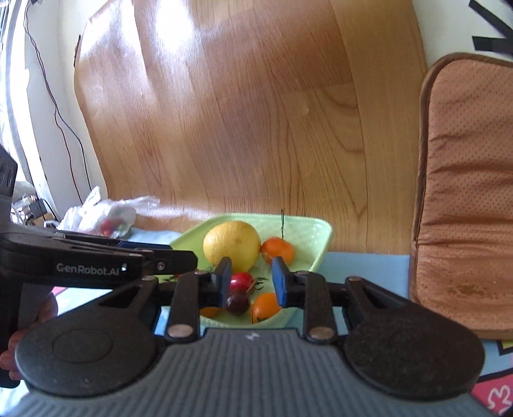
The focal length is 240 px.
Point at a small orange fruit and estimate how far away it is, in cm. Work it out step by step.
Pixel: (275, 246)
Edges: (260, 250), (295, 251)
Size in the image = sqrt((295 - 260)^2 + (251 - 250)^2) = 35 px
True size: about 4.0 cm
Depth = focal length * true size / size in the image = 240 * 4.0 / 35 = 27.4 cm
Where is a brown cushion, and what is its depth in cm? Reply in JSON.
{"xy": [446, 203], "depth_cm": 21.0}
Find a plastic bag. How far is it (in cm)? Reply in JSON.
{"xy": [107, 217], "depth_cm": 42.3}
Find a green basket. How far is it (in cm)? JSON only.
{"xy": [308, 235], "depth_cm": 27.0}
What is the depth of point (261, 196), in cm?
36.7
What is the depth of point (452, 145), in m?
0.184
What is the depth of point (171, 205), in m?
0.481
